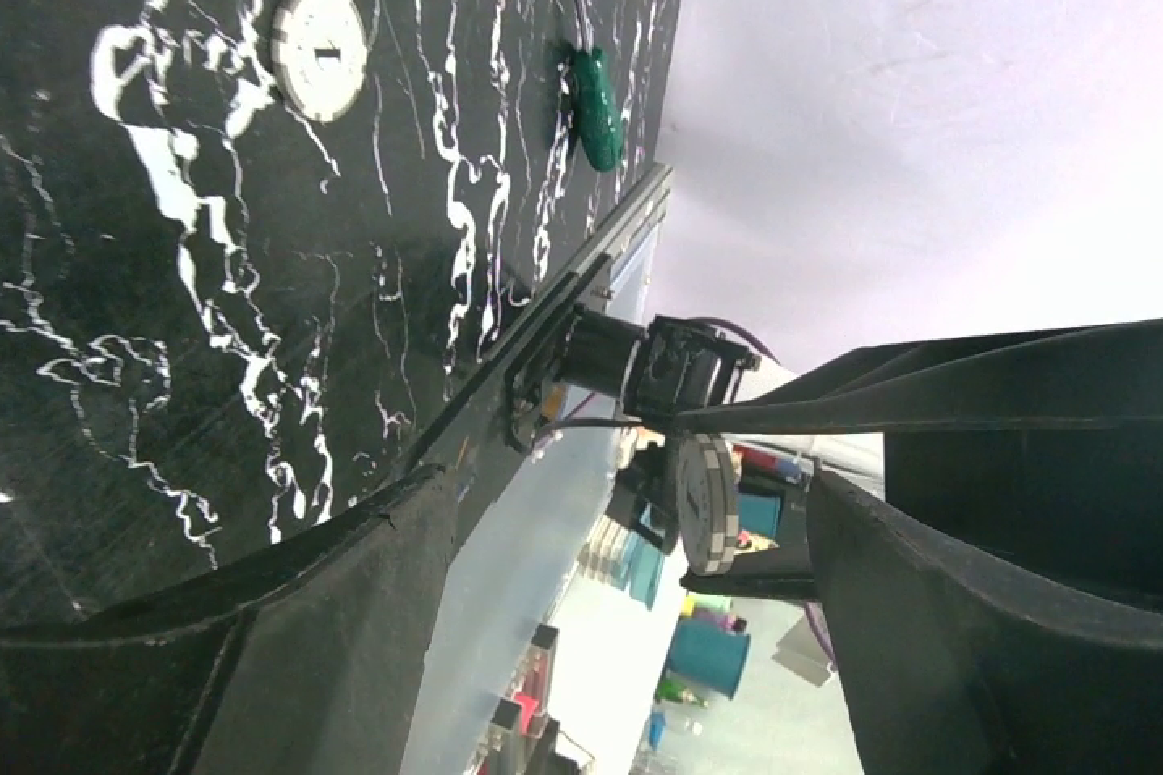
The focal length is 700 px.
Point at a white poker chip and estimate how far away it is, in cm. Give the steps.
Location: (701, 481)
Endpoints: (698, 435), (714, 575)
Size in pixels = √((714 − 698)² + (575 − 435)²) = 141 px
Real size ≈ 3.6 cm
Distance from the camera = focal length × real size ÷ size in pixels = 700 × 3.6 ÷ 141 = 17.9 cm
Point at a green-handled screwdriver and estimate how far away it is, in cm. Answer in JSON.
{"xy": [597, 104], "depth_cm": 42.6}
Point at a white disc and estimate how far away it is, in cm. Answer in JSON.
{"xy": [321, 33], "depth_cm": 20.8}
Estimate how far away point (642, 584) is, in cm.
233.5
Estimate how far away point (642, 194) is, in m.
0.689
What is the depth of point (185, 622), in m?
0.067
